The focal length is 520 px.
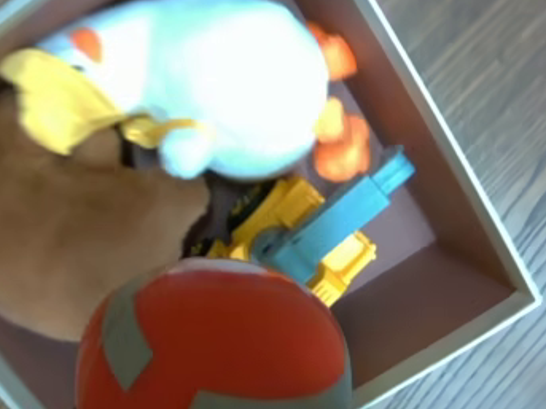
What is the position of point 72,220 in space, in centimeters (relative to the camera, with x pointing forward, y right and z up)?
(19.2, -7.7, -0.6)

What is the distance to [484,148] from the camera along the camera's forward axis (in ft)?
0.918

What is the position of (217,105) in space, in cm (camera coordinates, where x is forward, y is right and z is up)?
(20.0, -2.2, 3.8)

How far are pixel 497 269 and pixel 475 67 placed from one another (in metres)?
0.112

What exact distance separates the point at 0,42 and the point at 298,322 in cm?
16.6

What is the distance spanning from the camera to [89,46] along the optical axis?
0.641ft

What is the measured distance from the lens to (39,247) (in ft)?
0.616

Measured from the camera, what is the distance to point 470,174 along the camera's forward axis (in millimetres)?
188

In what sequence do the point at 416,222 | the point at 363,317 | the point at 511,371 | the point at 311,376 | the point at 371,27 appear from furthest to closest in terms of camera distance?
1. the point at 511,371
2. the point at 416,222
3. the point at 363,317
4. the point at 371,27
5. the point at 311,376

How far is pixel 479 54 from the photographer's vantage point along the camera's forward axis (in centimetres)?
27.0

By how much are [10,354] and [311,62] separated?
0.165 m

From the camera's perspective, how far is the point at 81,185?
198 millimetres

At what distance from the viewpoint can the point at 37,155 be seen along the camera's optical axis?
0.199 m

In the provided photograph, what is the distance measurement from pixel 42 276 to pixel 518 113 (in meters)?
0.241

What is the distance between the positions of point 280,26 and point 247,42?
0.013 metres

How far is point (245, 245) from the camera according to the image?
221mm

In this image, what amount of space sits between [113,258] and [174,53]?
82mm

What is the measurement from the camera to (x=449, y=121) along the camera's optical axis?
0.905 ft

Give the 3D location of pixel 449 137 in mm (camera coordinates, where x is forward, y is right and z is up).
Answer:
(186, 60, 23)

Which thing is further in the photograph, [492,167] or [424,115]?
[492,167]

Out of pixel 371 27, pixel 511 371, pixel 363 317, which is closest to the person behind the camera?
pixel 371 27

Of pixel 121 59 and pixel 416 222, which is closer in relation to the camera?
pixel 121 59

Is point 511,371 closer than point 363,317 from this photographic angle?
No
